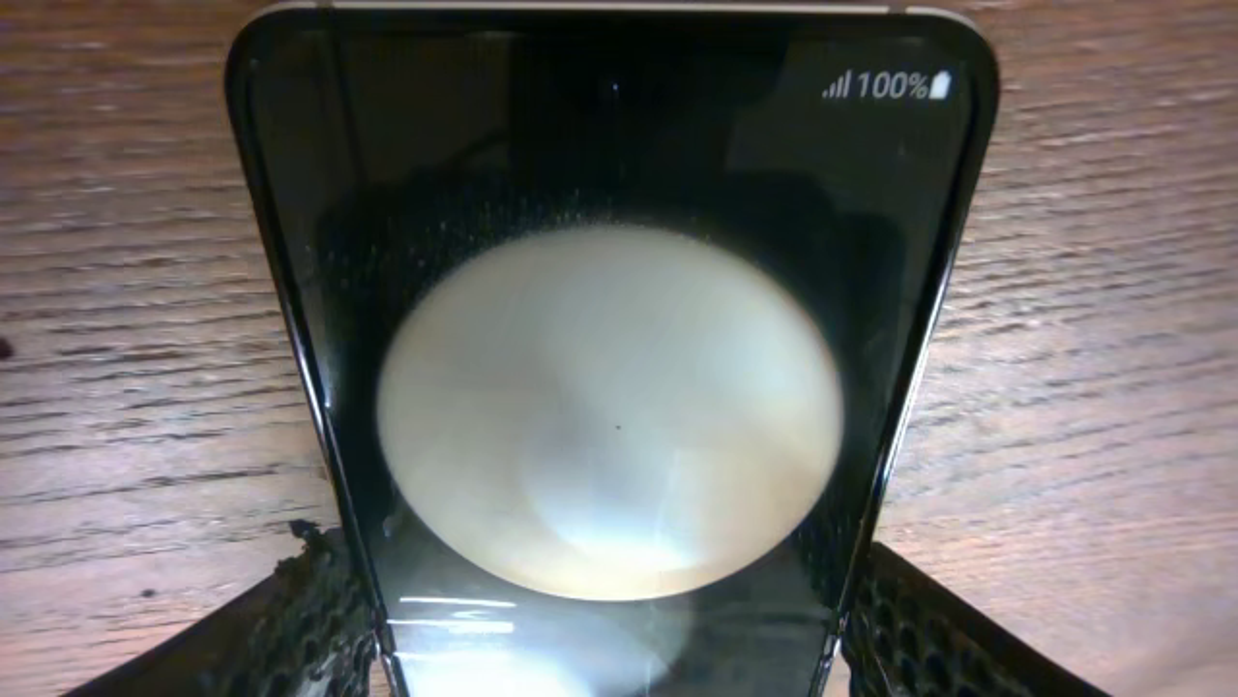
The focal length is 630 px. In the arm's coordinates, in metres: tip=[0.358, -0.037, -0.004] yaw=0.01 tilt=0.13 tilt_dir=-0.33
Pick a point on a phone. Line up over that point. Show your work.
Phone: at (703, 144)
Spot straight below the gripper: (613, 572)
Gap right in the image: about 0.009 m
Gap up in the image: about 0.064 m
Image right, in the arm's axes = (cos(yaw), sin(yaw)) = (cos(0.01), sin(0.01)) = (1.000, 0.010)
Image up, in the arm's axes = (-sin(yaw), cos(yaw)) = (-0.010, 1.000)
Move = gap right * image right + gap up * image up = 0.009 * (1.000, 0.010) + 0.064 * (-0.010, 1.000) = (0.008, 0.064) m
Goal = tip + move = (0.358, -0.037) + (0.008, 0.064) = (0.366, 0.027) m
Distance to move = sqrt(0.008^2 + 0.064^2) = 0.064 m
Lined up before the move (within 0.02 m)? 0.064 >= 0.02, so no
